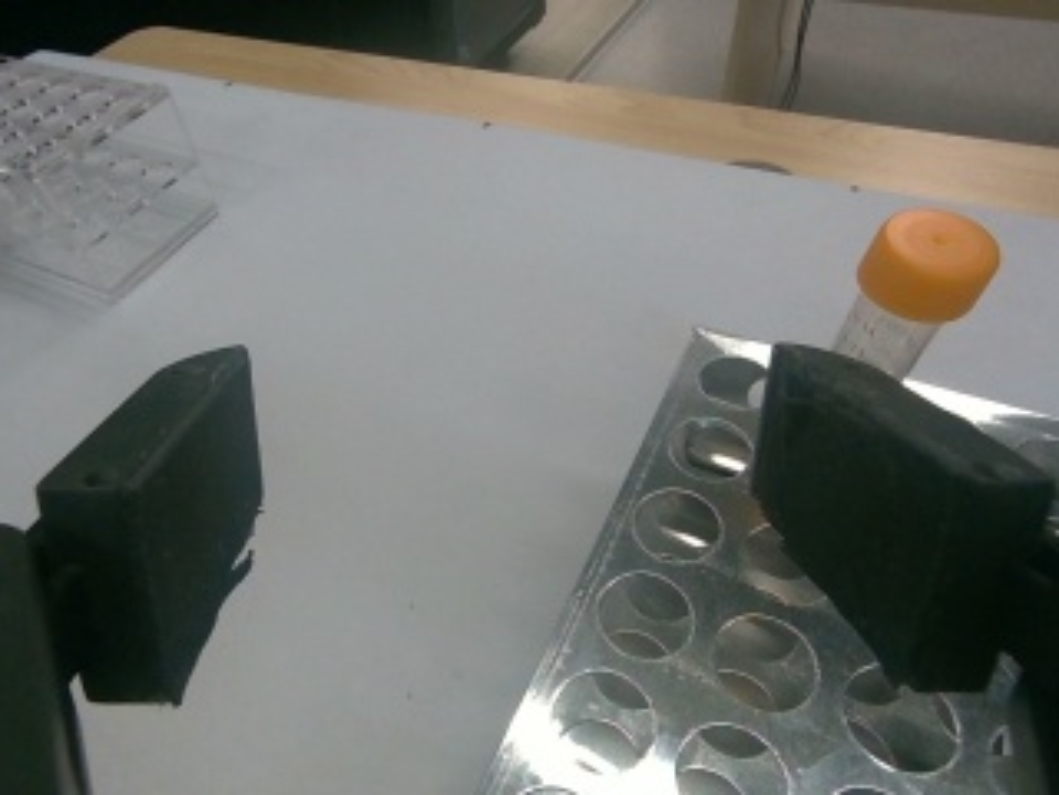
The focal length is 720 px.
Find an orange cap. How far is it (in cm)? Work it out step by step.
Location: (931, 256)
Opposite edges: (903, 317), (954, 213)
Size in pixels = sqrt((954 - 903)^2 + (317 - 213)^2) = 116 px
True size ≈ 2.2 cm
Distance = focal length * true size / size in pixels = 720 * 2.2 / 116 = 13.7 cm
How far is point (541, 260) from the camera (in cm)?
33.9
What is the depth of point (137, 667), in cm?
7.2
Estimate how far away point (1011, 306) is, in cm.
28.9
